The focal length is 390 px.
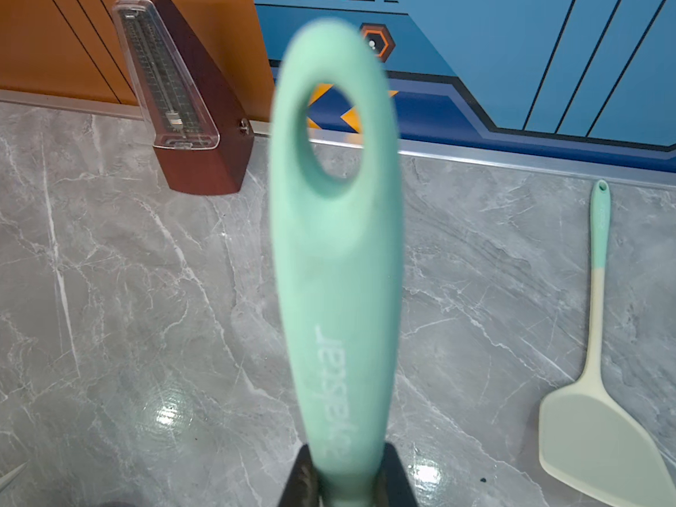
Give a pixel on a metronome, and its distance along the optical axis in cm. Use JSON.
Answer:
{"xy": [183, 92], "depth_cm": 39.2}

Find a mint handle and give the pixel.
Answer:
(336, 264)

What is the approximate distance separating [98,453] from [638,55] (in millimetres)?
616

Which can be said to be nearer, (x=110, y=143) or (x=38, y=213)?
(x=38, y=213)

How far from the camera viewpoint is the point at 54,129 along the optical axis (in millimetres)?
571

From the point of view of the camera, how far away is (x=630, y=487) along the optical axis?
0.275 metres

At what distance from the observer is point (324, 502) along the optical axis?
83 mm

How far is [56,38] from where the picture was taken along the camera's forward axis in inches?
21.23

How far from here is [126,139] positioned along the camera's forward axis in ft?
1.794

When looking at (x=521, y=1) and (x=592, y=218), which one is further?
(x=592, y=218)

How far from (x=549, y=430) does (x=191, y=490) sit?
30.0cm

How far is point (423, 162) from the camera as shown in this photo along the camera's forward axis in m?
0.480

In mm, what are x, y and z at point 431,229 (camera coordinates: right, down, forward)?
(106, -26, 432)

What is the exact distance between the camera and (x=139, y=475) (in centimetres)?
34.3

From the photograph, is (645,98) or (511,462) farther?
(645,98)

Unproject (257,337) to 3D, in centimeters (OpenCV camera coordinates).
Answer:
(-8.0, 7.8, 39.1)

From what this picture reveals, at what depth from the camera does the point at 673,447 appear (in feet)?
1.028

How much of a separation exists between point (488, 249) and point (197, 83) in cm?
34.4

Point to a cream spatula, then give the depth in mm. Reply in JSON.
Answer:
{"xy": [608, 444], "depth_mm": 310}

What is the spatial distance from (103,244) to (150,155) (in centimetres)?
13.2
